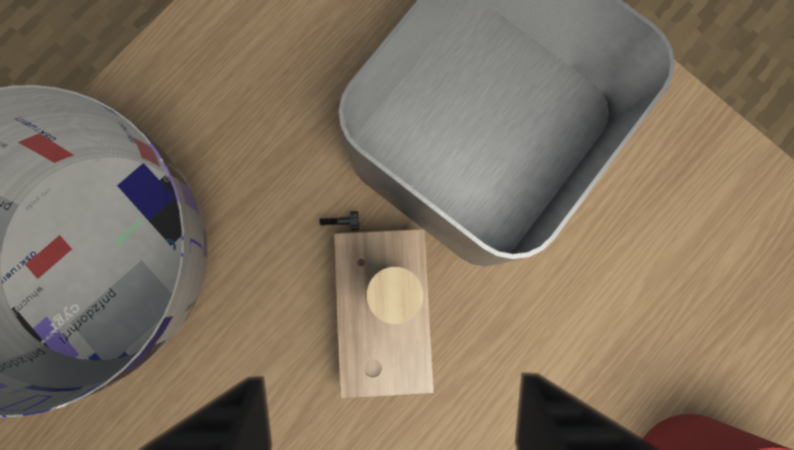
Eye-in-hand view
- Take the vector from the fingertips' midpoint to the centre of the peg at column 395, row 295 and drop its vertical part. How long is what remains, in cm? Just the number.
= 2.0
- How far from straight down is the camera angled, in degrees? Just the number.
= 7
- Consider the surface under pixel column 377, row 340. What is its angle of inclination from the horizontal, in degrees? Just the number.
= 0
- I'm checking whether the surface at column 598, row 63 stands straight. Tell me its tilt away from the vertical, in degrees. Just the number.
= 0
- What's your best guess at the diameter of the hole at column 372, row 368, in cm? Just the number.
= 1.2
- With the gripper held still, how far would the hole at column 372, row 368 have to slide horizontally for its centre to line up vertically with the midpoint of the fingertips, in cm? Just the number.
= 3.0
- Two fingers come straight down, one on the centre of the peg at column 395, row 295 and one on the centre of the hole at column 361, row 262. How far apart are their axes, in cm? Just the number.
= 3.1
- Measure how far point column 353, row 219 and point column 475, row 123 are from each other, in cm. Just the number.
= 12.0
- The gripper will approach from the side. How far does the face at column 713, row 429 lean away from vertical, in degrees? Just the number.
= 0
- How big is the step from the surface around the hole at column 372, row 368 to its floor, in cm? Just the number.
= 0.4
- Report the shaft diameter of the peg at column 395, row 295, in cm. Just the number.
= 3.1
